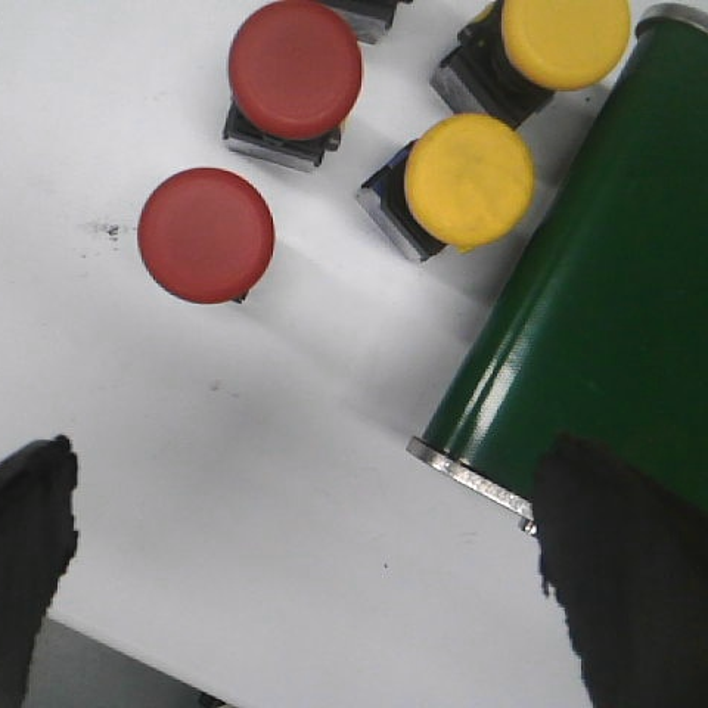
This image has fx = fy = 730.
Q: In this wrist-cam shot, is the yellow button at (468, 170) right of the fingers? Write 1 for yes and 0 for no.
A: 1
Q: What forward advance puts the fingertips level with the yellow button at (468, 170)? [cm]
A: Close to 11.3 centimetres.
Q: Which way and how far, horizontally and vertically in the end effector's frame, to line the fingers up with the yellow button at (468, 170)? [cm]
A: Shift 4.7 centimetres right and 4.0 centimetres up.
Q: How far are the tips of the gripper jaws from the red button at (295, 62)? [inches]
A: It's 5.4 inches.
